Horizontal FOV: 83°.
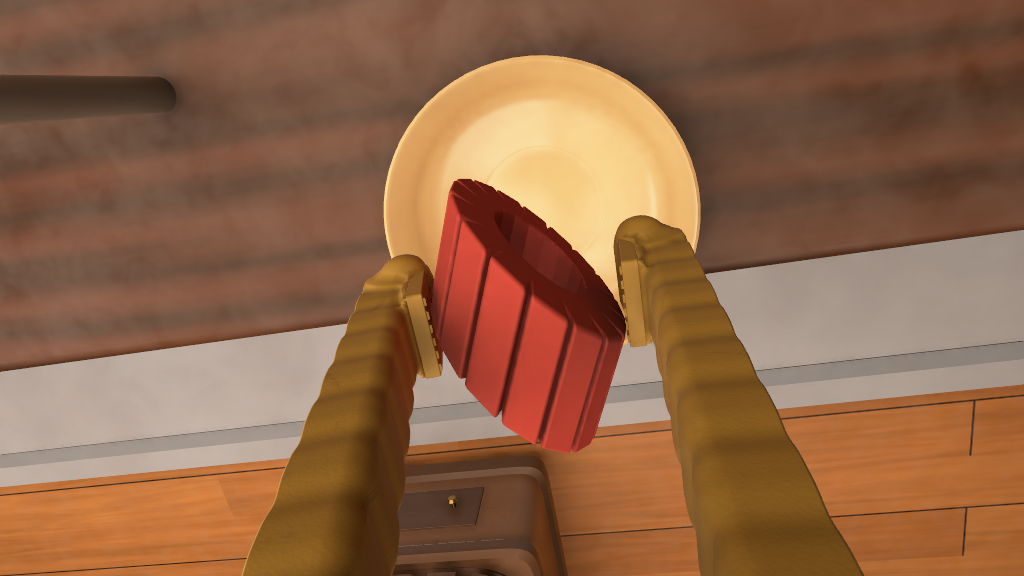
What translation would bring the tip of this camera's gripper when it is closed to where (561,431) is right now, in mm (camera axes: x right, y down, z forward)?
(10, 46, -48)

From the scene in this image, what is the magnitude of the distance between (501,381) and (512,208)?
0.091 m

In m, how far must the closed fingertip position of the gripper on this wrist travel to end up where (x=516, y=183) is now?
0.170

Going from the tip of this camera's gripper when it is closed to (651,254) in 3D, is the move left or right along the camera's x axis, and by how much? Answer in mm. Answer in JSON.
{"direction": "right", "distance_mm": 42}

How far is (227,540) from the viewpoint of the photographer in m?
1.591

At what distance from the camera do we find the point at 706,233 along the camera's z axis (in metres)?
0.394

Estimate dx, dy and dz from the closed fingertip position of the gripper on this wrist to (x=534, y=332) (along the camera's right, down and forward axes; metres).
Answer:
(0.001, 0.013, -0.066)

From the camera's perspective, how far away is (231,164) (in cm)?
41.3

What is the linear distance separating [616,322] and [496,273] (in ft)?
0.188

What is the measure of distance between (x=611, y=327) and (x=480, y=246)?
0.055 metres

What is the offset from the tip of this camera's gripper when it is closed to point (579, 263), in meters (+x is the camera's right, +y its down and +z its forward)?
(0.022, -0.010, 0.009)

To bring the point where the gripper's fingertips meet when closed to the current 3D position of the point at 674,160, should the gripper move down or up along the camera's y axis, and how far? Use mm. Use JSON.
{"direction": "up", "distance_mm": 74}

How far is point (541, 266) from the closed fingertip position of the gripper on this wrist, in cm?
1.8

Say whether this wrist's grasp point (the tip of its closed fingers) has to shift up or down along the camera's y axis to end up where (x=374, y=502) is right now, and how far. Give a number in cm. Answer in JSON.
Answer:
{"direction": "down", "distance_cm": 4.2}

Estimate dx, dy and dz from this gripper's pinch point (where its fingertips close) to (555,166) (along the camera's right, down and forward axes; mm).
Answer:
(23, -80, 149)

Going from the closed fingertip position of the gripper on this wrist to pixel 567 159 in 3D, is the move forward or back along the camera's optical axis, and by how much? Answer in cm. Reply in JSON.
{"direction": "forward", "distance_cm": 14.7}

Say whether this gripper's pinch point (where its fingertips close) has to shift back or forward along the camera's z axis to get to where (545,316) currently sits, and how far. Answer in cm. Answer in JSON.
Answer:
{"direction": "back", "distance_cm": 6.8}

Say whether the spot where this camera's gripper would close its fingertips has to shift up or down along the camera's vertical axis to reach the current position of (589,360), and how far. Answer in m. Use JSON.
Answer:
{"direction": "down", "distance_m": 0.023}

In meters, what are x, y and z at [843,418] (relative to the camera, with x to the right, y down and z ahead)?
(0.731, 0.288, 1.275)

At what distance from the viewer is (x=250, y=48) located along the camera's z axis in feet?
1.262
